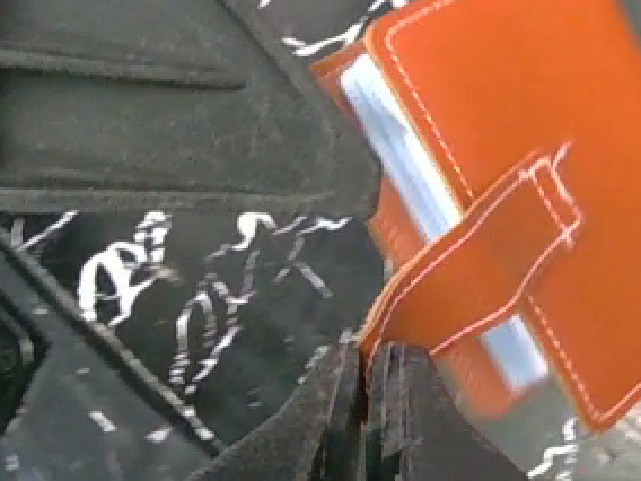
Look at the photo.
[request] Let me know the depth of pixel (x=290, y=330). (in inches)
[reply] 12.1 inches
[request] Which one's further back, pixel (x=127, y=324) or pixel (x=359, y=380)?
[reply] pixel (x=127, y=324)
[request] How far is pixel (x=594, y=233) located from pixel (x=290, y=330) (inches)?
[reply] 5.2 inches
